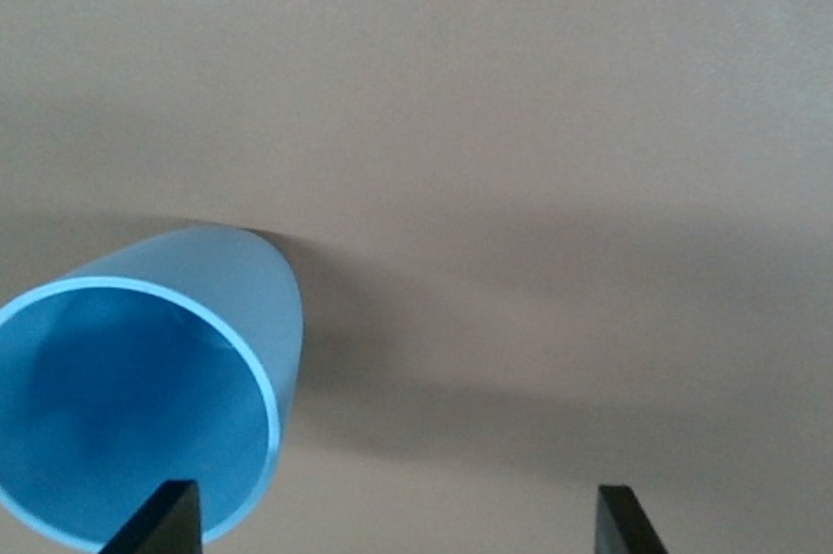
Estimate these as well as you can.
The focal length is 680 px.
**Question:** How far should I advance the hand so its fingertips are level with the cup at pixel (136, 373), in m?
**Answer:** approximately 0.072 metres

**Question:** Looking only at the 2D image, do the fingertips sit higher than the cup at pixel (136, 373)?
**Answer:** no

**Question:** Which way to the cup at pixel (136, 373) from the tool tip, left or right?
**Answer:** left

